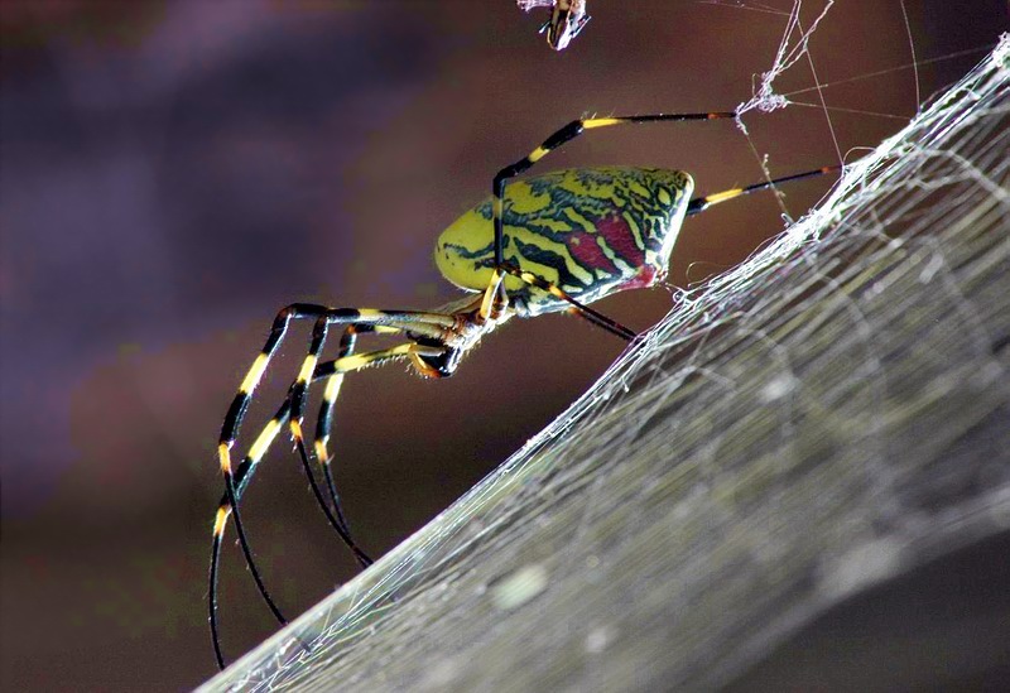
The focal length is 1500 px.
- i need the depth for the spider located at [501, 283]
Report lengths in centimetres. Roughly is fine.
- Roughly 8 cm
